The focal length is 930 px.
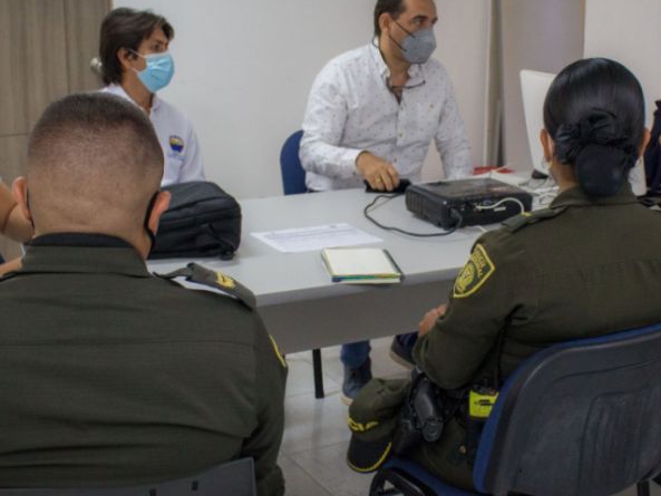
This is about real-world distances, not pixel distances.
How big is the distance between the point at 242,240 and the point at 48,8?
214 cm

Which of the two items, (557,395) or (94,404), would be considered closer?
(94,404)

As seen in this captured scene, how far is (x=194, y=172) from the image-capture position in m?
3.26

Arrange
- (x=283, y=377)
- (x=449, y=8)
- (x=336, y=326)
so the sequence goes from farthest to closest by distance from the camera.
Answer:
(x=449, y=8), (x=336, y=326), (x=283, y=377)

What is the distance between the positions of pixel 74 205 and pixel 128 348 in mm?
245

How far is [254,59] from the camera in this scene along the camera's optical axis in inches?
185

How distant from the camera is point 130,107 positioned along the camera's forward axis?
1.39 meters

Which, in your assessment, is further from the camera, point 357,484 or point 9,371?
point 357,484

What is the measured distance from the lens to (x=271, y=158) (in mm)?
4880

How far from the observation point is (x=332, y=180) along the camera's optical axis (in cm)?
333

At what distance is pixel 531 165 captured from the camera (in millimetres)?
5354

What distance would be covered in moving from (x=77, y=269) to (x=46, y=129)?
0.85 feet

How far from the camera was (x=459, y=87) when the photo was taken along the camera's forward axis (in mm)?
5412

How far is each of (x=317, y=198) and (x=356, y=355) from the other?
0.58 metres

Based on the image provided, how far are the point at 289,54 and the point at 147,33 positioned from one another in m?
1.80

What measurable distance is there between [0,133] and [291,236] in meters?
2.14

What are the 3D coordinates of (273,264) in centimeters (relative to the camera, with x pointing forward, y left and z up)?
(222, 13, -4)

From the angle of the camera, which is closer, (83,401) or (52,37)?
(83,401)

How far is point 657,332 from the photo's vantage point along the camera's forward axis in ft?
4.96

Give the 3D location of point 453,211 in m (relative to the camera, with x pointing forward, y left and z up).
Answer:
(2.53, -0.34, 0.10)

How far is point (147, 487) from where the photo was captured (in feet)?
3.72

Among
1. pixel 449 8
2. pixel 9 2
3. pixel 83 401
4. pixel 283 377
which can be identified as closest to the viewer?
pixel 83 401

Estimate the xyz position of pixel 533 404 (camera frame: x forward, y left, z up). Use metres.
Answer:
(1.48, -0.33, -0.25)
